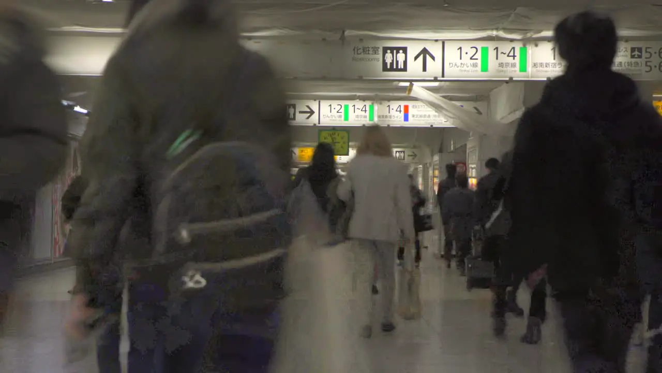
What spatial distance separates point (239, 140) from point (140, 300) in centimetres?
46

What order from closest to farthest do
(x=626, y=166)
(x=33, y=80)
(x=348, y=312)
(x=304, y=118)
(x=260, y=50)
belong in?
(x=33, y=80) < (x=260, y=50) < (x=626, y=166) < (x=348, y=312) < (x=304, y=118)

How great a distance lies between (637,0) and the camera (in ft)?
26.9

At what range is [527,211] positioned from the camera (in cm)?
277

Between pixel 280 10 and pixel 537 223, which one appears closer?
pixel 537 223

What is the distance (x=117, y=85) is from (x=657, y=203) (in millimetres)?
2136

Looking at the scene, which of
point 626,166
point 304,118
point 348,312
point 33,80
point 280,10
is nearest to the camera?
point 33,80

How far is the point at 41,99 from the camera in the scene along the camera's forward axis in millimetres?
1682

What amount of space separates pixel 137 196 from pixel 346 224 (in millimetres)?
4688

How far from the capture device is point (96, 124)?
5.88 ft

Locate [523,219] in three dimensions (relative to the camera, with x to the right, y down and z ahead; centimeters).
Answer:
(78, 13, 281)

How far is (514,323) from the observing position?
7273 millimetres

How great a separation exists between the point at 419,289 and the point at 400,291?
0.21 meters

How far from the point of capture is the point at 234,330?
1.75 meters

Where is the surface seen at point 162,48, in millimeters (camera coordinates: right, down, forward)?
(-414, -338, 1712)

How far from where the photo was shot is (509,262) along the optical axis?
2883 millimetres

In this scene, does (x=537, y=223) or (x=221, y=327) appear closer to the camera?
(x=221, y=327)

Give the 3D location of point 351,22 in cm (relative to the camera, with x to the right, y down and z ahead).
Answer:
(27, -212, 902)

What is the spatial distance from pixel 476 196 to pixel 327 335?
5.36 metres

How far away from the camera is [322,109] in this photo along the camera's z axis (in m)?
15.3

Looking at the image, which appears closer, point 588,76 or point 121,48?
point 121,48

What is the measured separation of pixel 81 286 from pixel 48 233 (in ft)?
15.1

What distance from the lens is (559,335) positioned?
9.41 ft
